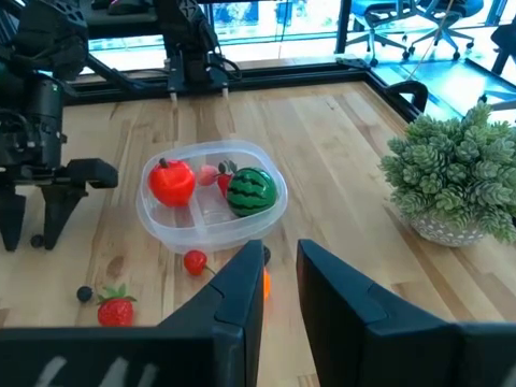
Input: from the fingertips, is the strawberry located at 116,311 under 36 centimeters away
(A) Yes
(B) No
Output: A
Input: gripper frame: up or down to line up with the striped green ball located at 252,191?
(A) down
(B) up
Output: A
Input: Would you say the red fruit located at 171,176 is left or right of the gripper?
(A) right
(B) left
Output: B
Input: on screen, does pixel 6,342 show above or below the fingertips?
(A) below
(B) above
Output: A
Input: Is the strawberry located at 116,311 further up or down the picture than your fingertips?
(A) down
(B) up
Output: A
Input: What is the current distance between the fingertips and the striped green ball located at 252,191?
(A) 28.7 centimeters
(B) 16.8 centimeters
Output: A
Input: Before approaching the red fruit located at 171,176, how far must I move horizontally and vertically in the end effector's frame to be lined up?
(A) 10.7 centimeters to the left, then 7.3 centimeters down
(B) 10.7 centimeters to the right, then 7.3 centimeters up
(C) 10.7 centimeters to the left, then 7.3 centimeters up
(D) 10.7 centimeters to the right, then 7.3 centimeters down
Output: A
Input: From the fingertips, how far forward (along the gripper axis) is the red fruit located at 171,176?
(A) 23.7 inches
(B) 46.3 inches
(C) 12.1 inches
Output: C
